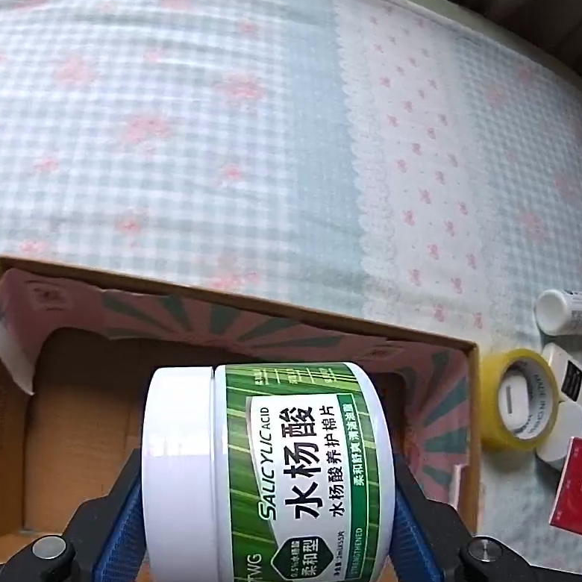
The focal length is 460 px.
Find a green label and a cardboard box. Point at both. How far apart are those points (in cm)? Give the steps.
Green label: at (304, 481), depth ≈ 9.2 cm
Cardboard box: at (67, 350), depth ≈ 31.4 cm
Difference in the image plane ≈ 15.6 cm
Depth difference = 31.4 − 9.2 = 22.2 cm
Distance = √(difference in the image plane² + depth difference²) = √(15.6² + 22.2²) = 27.1 cm
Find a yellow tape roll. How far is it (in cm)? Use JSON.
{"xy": [527, 434], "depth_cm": 38.8}
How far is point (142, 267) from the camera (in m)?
0.35
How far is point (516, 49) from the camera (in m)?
0.57
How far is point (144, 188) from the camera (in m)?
0.36
